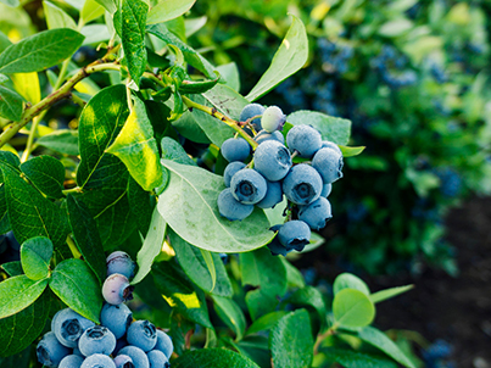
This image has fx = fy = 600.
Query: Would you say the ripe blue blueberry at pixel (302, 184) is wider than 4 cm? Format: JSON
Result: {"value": false}
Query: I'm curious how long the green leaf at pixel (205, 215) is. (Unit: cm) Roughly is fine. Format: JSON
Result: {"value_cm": 5}
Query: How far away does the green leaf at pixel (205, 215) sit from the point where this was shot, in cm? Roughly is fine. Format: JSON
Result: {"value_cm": 24}
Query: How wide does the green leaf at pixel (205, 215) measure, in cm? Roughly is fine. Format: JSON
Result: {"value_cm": 3}
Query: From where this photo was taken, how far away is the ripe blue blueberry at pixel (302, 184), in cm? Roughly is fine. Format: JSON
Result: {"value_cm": 24}
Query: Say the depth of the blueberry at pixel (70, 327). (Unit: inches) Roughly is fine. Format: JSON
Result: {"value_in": 10}
